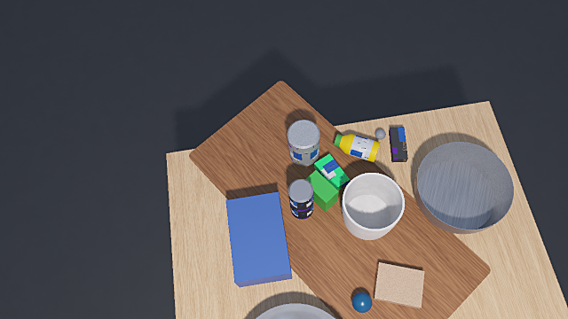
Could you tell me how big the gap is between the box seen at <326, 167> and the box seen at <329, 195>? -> About 0.7 cm.
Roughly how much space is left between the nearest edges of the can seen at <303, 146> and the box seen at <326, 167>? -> About 0.9 cm.
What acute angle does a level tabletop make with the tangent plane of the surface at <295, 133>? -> About 0°.
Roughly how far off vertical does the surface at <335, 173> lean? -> About 90°.
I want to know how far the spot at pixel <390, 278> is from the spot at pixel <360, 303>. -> About 8.7 cm.
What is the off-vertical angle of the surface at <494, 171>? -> About 10°.
